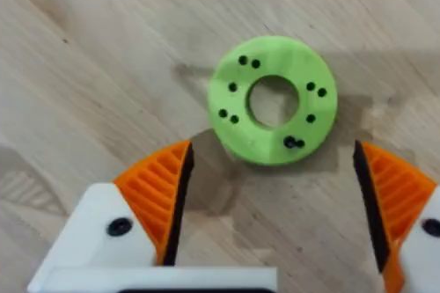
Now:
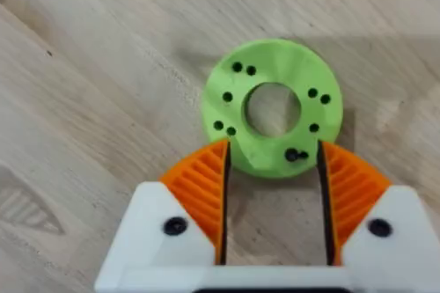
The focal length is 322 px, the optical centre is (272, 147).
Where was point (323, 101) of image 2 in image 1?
[320, 94]
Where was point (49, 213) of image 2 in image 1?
[54, 195]
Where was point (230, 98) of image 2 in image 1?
[234, 89]
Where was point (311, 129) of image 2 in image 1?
[308, 120]
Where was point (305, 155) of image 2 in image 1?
[302, 143]
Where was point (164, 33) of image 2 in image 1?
[175, 28]
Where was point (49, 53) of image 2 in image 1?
[65, 41]
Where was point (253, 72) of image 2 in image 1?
[257, 65]
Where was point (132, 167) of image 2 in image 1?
[138, 152]
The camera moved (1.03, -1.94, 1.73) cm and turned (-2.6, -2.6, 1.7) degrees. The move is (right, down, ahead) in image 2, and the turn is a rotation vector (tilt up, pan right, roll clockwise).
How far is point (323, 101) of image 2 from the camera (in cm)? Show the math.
In image 1: (320, 94)
Lens distortion: small
Without the rotation = (320, 94) rotated by (2.6, 2.6, -1.7) degrees = (334, 77)
Parallax in y = 77 - 101 = -24 px
Pixels from centre = 77 - 147 = -70 px
Depth = (focal length * move down - pixels from centre * move ahead) / parallax = (322 * (-1.94) - (-70) * 1.73) / (-24) = (-624.68 - (-121.1)) / (-24) = -503.58 / (-24) = 21.0 cm
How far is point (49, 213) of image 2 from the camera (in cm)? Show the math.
In image 1: (54, 195)
Lens distortion: small
Without the rotation = (54, 195) rotated by (2.6, 2.6, -1.7) degrees = (77, 185)
Parallax in x = 77 - 49 = 28 px
Pixels from centre = 77 - 272 = -195 px
Depth = (focal length * move right - pixels from centre * move ahead) / parallax = (322 * 1.03 - (-195) * 1.73) / 28 = (331.66 - (-337.35)) / 28 = 669.01 / 28 = 23.9 cm
